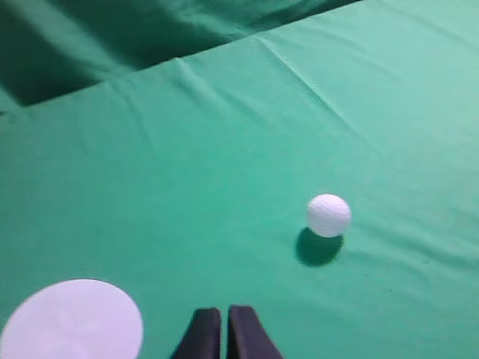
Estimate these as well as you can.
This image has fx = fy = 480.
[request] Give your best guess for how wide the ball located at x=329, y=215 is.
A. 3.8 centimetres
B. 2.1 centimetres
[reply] A
